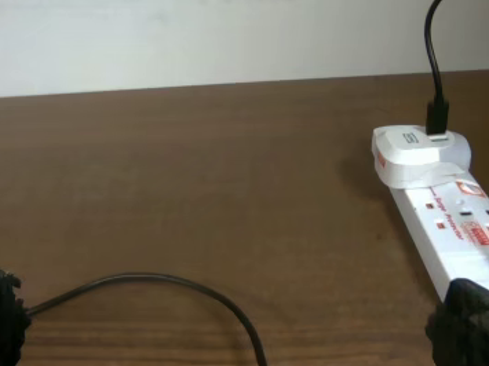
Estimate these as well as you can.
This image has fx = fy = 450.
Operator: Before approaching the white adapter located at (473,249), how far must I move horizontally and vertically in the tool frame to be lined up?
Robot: 0.158 m right / 0.120 m down
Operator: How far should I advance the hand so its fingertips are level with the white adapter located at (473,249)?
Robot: 0.164 m
